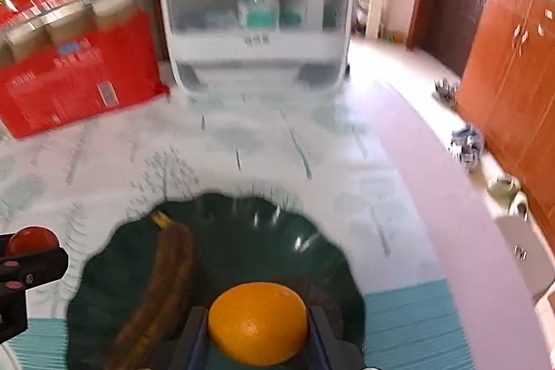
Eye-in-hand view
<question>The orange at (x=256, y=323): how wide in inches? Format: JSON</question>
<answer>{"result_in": 1.4}</answer>
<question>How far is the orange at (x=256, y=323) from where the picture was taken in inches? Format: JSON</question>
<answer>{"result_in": 4.1}</answer>
